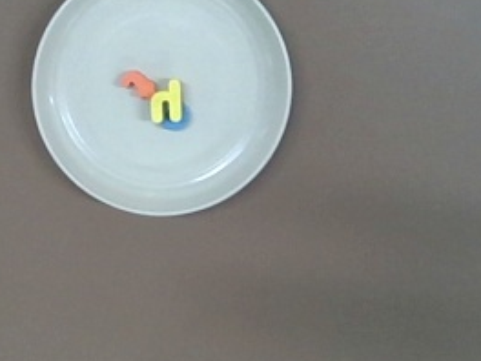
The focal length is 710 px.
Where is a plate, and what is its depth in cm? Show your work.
Pixel: (163, 22)
Opposite edges: (31, 86), (290, 86)
Size in pixels = 290 − 31 = 259 px
Physical size ≈ 19.9 cm
Distance = focal length × physical size ÷ size in pixels = 710 × 19.9 ÷ 259 = 54.6 cm
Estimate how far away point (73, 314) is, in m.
0.610
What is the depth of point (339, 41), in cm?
54.9
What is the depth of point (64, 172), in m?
0.559
